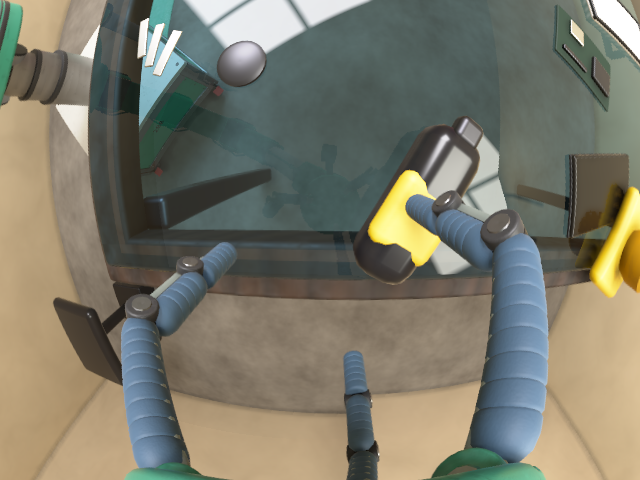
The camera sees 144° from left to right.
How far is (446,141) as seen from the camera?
14.5cm

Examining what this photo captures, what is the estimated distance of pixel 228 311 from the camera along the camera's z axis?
3.800 ft

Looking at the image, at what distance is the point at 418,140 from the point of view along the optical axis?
0.17 m

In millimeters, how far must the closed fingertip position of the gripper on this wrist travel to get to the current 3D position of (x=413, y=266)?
62

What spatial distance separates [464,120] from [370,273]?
0.13 meters

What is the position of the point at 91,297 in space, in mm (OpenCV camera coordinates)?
(-1571, 395, 1215)

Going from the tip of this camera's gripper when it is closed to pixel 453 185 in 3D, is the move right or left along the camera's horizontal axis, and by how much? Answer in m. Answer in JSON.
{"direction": "right", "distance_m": 0.082}

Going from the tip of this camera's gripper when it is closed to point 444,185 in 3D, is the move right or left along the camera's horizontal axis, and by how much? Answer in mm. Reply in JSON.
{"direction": "right", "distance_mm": 75}

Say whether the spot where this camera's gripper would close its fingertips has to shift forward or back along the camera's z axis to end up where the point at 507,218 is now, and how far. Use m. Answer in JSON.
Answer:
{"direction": "back", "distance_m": 0.102}

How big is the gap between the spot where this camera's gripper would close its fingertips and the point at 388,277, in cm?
4.4

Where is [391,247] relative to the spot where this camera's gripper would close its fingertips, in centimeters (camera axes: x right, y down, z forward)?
(4.1, -2.2, 0.4)

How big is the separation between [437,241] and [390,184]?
0.05 meters

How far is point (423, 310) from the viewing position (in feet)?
3.67

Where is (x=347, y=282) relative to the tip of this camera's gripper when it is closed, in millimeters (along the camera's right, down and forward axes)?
(21, 19, 102)

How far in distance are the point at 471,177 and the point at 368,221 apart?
3.31 inches

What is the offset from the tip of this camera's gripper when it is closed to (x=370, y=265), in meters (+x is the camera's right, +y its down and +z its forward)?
(0.028, -0.009, 0.012)

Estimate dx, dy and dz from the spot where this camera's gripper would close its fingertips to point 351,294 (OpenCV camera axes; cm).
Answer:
(2.7, 3.3, 10.7)

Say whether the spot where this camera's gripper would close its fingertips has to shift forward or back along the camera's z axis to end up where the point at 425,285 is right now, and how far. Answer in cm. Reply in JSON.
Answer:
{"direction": "forward", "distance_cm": 10.1}

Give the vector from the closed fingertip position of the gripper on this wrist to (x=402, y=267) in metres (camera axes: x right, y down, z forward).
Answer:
(0.051, -0.007, 0.008)

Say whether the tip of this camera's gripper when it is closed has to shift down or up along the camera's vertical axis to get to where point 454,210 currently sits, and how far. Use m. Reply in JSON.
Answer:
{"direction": "up", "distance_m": 0.039}
